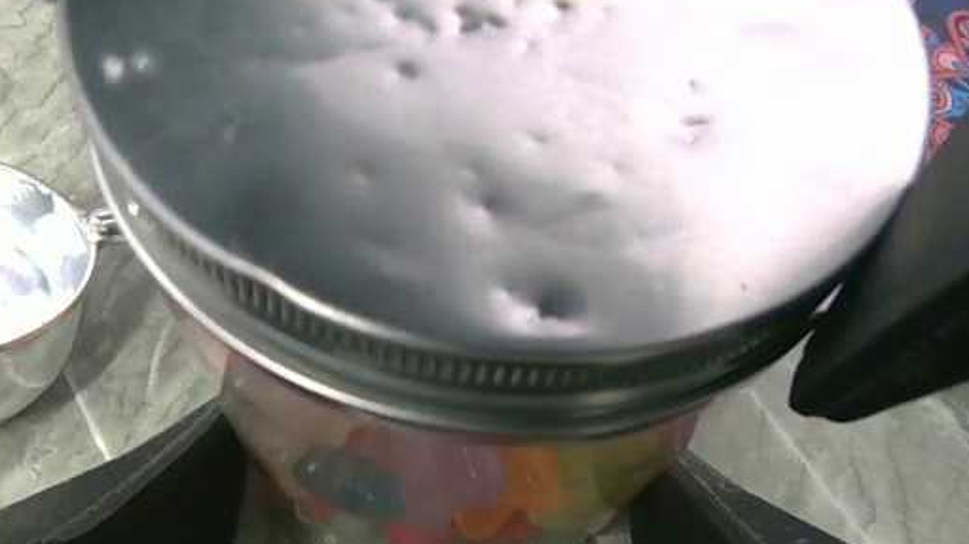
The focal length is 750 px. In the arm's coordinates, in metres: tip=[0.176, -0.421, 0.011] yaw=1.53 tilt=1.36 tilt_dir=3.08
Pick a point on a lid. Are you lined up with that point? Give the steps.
Lid: pixel (545, 150)
Going straight down, the gripper lands at: (434, 434)
Offset right in the picture ≈ 0.005 m
Offset up in the picture ≈ -0.010 m (measured in the arm's xy plane; from this camera angle, the point appears above the landing spot)
Picture right, in the arm's axes = (cos(yaw), sin(yaw)) = (cos(1.53), sin(1.53)) = (0.041, 0.999)
Picture up, in the arm's axes = (-sin(yaw), cos(yaw)) = (-0.999, 0.041)
Move = offset right × picture right + offset up × picture up = 0.005 × (0.041, 0.999) + (-0.010) × (-0.999, 0.041) = (0.010, 0.005) m
Target = tip + move = (0.176, -0.421) + (0.010, 0.005) = (0.186, -0.416) m
Distance to move = √(0.010² + 0.005²) = 0.011 m
Lined up (within 0.02 m)? 0.011 < 0.02, so yes
